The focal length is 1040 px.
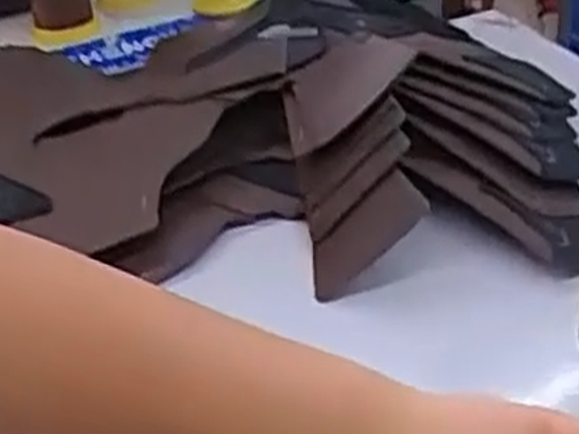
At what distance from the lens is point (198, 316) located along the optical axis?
37.3cm

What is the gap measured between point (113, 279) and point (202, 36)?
457mm

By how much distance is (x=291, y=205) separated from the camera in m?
0.624

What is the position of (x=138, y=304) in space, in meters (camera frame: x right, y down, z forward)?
(-0.053, 0.031, 0.364)

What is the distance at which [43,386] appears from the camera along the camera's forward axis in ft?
1.123

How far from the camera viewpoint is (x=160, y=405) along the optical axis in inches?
14.33

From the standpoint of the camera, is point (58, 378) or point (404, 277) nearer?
point (58, 378)

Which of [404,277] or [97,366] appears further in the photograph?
[404,277]

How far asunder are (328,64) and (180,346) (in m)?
0.368

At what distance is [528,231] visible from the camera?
0.589m

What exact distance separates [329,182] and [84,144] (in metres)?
0.166

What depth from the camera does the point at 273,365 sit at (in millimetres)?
372

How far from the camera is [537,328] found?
573 millimetres

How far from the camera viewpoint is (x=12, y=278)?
340 mm

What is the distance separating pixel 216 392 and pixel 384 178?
10.13 inches

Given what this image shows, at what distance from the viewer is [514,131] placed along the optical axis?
0.643 metres

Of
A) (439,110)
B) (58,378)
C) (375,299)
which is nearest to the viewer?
(58,378)

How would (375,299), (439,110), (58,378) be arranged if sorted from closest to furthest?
(58,378) → (375,299) → (439,110)

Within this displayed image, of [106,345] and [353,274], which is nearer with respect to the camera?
[106,345]

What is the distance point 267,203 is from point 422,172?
0.096 m

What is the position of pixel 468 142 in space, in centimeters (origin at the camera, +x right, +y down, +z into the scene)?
(10.6, -4.4, 62.1)

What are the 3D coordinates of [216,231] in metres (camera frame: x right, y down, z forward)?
(-0.043, 0.009, 0.619)

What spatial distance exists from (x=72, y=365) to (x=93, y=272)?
0.118 ft
